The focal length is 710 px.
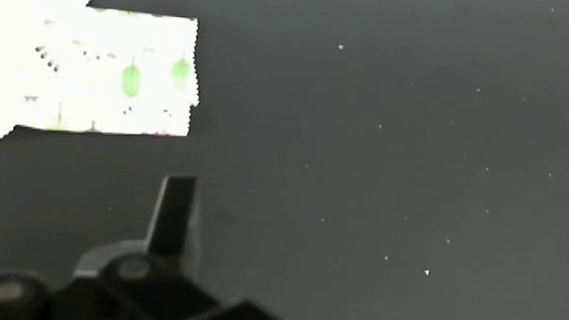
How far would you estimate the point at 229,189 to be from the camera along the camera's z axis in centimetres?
44.8

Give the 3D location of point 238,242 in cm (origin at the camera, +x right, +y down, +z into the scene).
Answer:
(-3.0, 5.3, 46.1)

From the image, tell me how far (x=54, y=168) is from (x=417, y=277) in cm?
25.9

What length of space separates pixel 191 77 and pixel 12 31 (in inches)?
4.07

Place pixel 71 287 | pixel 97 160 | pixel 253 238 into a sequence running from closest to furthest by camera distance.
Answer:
pixel 71 287
pixel 97 160
pixel 253 238

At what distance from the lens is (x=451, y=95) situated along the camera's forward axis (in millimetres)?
465

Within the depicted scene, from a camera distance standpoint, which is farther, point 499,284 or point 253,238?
point 499,284

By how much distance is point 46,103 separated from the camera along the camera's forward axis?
1.309 ft

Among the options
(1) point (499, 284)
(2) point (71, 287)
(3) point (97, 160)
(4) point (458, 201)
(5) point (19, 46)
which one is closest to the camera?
(2) point (71, 287)

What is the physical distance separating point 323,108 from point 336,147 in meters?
0.029

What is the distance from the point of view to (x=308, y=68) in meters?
0.435

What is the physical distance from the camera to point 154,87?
41.2 cm

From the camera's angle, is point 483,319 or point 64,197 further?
point 483,319

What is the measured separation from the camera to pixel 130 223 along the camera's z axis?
1.439 ft

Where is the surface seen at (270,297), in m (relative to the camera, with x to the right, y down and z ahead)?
(-0.010, 0.092, 0.480)

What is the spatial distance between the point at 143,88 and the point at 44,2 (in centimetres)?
7.3

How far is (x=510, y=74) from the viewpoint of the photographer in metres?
0.472

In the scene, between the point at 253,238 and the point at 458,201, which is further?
the point at 458,201

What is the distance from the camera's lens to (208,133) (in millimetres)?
432

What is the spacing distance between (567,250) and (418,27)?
212 mm

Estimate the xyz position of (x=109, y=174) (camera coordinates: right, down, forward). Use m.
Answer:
(-0.107, 0.009, 0.425)

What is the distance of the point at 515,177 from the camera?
19.62 inches

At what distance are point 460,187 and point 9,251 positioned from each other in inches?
11.69
